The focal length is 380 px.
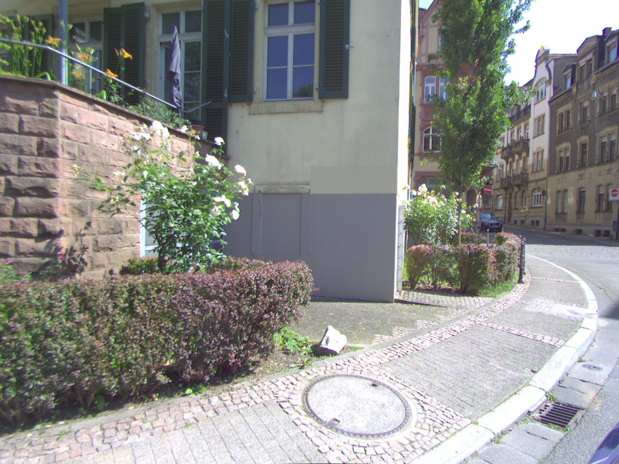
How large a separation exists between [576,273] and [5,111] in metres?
11.9

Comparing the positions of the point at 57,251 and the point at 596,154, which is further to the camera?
the point at 596,154

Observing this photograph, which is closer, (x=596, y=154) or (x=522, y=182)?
(x=596, y=154)

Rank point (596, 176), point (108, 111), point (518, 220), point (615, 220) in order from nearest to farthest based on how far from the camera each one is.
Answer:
point (108, 111)
point (615, 220)
point (596, 176)
point (518, 220)

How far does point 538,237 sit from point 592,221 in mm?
6827

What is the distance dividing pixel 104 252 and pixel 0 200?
103 centimetres

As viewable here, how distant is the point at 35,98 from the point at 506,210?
4854 centimetres

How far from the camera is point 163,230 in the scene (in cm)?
334

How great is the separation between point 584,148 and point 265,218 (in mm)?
33172

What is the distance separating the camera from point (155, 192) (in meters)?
3.38

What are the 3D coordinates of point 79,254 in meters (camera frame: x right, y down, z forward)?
(-2.31, 0.21, 3.97)

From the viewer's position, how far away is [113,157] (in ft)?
13.9

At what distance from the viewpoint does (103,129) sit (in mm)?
4242

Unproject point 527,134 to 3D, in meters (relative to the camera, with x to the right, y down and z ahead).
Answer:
(23.39, -10.05, 40.10)

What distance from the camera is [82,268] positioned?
399 cm

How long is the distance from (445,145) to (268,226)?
7359 mm

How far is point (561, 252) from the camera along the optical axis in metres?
16.6

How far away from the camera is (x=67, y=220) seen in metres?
3.83

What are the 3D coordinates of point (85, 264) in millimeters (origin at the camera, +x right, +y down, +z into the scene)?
(-2282, 317, 4033)

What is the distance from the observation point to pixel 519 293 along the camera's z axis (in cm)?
703

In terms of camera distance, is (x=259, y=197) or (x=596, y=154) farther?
(x=596, y=154)

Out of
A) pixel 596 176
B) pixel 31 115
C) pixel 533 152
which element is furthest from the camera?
pixel 533 152

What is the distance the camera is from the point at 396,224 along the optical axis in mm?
6142
